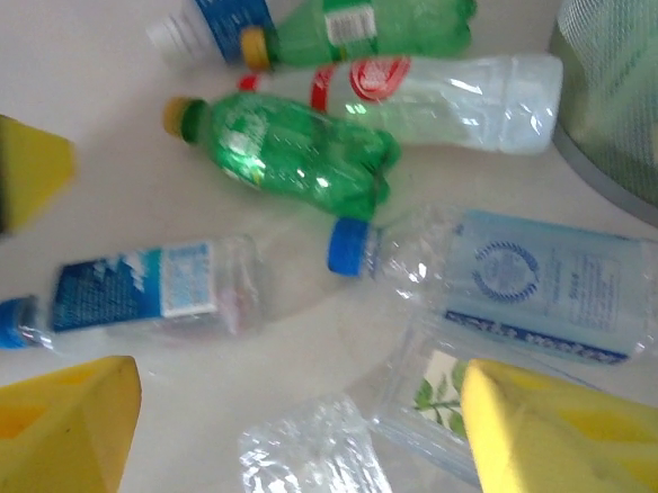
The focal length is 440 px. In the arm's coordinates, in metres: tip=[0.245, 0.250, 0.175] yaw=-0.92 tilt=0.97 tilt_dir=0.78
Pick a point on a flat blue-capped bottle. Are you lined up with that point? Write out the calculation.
Flat blue-capped bottle: pixel (523, 279)
Going straight down, the gripper lands at: (353, 425)
Error right in the image ≈ 0.082 m
Error up in the image ≈ 0.056 m
Image right, in the arm's axes = (cos(yaw), sin(yaw)) = (cos(-0.92), sin(-0.92)) = (0.606, -0.796)
Image up, in the arm's axes = (-sin(yaw), cos(yaw)) = (0.796, 0.606)
Move = error right × image right + error up × image up = 0.082 × (0.606, -0.796) + 0.056 × (0.796, 0.606) = (0.094, -0.031) m
Goal = tip + move = (0.245, 0.250) + (0.094, -0.031) = (0.339, 0.219) m
Length of the move = √(0.094² + (-0.031)²) = 0.099 m
Lined up (within 0.02 m)? 0.099 ≥ 0.02, so no
